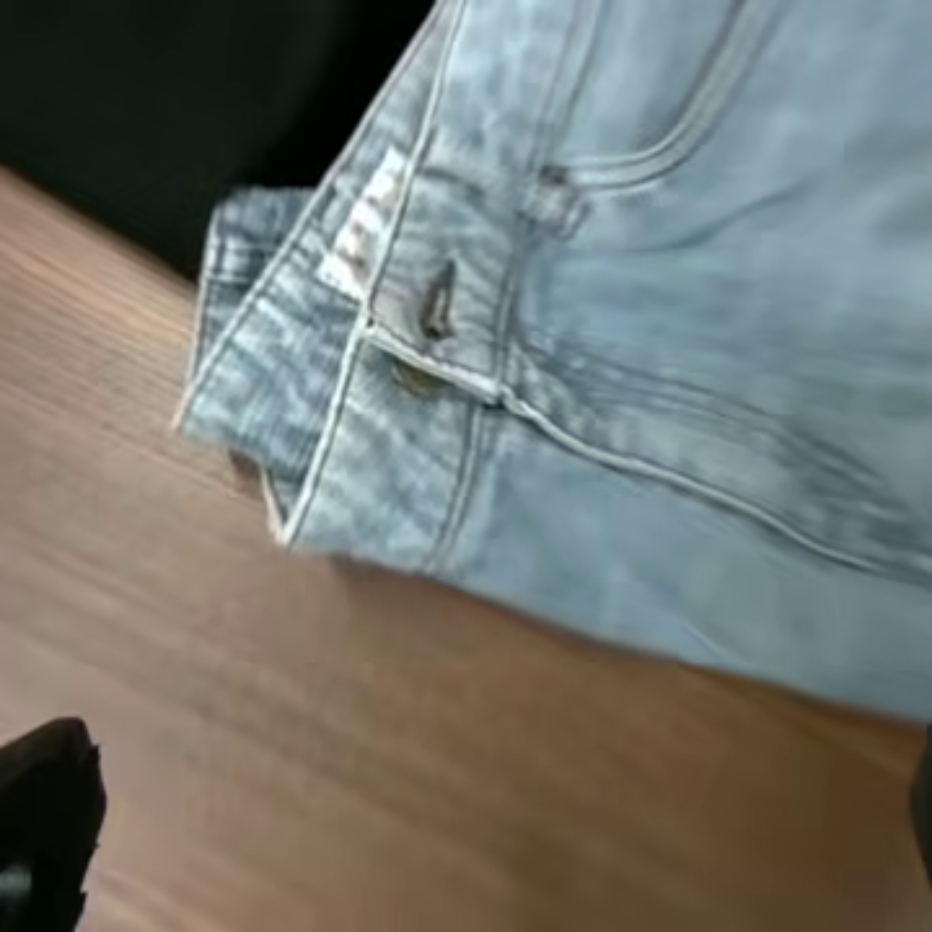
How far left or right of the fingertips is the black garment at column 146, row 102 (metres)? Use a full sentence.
The horizontal offset in the image from the tool tip to the black garment at column 146, row 102 is 0.106 metres left.
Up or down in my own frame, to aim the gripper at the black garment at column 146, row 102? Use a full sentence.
In gripper coordinates, pointing straight at the black garment at column 146, row 102 requires the gripper to move up.
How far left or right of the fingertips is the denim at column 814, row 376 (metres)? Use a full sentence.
The horizontal offset in the image from the tool tip to the denim at column 814, row 376 is 0.091 metres right.
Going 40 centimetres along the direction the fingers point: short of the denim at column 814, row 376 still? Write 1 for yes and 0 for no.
0
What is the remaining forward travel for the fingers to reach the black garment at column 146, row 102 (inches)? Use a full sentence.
In the gripper's forward direction, the gap from the tips to the black garment at column 146, row 102 measures 7.6 inches.
